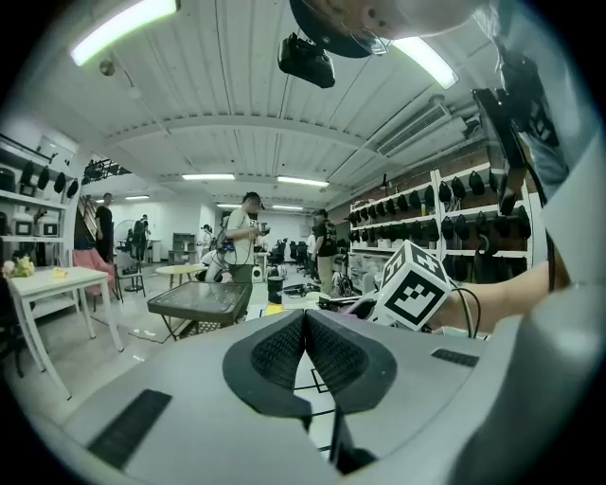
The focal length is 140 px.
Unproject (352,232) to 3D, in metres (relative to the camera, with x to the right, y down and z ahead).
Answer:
(1.101, -0.137, 2.994)

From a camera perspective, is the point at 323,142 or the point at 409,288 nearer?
the point at 409,288

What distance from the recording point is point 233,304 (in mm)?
884

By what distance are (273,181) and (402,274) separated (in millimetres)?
4263

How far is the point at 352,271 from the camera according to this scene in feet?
9.813

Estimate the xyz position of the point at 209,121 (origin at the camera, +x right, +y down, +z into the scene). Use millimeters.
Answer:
(-1364, -1737, 1532)

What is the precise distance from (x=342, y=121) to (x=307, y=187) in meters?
2.546

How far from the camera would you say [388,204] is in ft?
7.018

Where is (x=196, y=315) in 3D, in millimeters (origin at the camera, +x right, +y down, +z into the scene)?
(-645, 473, 694)

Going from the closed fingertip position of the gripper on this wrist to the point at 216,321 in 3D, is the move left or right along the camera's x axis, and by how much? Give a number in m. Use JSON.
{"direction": "left", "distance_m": 0.511}

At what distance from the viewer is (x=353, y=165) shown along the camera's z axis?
337.4 cm

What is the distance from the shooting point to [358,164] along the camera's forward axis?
130.16 inches

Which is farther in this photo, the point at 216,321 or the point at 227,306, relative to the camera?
the point at 227,306

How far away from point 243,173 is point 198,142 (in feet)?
5.404

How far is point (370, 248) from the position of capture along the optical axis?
2.491 meters

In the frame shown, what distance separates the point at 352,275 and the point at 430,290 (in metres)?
3.119

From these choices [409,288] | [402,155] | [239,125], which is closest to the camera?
[409,288]

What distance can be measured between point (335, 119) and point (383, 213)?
5.917ft

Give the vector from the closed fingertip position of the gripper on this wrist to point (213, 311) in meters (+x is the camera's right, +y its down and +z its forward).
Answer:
(-0.567, 0.405, 0.652)

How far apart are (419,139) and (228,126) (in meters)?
3.156

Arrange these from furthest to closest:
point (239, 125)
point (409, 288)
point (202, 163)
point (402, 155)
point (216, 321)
point (202, 163) → point (402, 155) → point (239, 125) → point (216, 321) → point (409, 288)

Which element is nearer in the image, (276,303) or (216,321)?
(276,303)

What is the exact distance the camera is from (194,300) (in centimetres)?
88.7

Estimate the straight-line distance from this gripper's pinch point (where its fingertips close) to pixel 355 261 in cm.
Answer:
302.7

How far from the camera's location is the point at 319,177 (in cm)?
412.2

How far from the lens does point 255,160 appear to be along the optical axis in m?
3.057

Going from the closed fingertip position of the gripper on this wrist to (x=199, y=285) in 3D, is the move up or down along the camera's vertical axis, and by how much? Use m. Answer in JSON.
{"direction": "down", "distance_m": 0.426}
